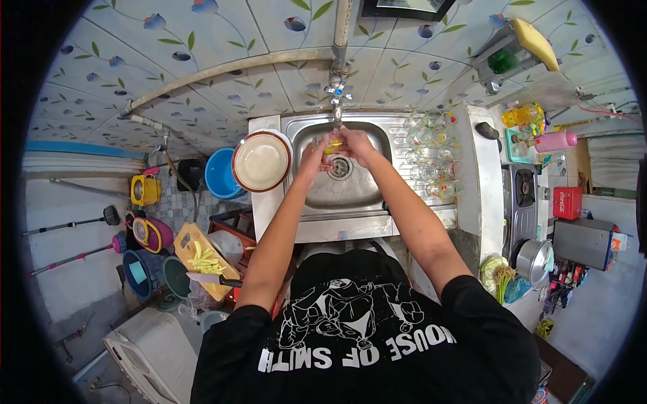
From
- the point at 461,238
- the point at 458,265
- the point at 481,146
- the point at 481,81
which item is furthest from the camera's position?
the point at 461,238

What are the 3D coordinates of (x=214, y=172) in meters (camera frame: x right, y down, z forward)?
(-0.790, -0.210, 1.160)

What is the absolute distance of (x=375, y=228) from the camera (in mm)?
775

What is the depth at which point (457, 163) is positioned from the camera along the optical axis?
71.1cm

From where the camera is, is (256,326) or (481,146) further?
(481,146)

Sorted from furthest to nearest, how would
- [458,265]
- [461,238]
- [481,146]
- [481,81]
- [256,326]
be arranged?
[461,238], [481,146], [481,81], [458,265], [256,326]

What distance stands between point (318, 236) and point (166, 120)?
2.443 ft

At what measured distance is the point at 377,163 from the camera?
1.483 feet

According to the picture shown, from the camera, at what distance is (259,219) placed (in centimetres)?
74.1

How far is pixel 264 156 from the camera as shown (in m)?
0.665

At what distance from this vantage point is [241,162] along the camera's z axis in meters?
0.649

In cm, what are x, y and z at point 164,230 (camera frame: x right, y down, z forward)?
(-150.5, 22.6, 133.3)

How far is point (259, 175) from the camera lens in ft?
2.168

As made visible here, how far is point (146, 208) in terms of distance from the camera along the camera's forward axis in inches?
52.31

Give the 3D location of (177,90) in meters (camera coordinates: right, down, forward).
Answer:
(-0.437, -0.314, 0.377)

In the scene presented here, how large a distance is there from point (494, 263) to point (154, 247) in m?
2.081

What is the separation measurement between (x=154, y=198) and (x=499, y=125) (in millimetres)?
2596

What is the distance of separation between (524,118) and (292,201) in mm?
1281

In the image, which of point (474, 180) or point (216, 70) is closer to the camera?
point (216, 70)

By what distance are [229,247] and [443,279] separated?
72.8cm

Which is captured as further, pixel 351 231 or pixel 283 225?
pixel 351 231

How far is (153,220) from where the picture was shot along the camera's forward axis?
129.2cm

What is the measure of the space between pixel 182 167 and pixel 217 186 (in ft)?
1.577
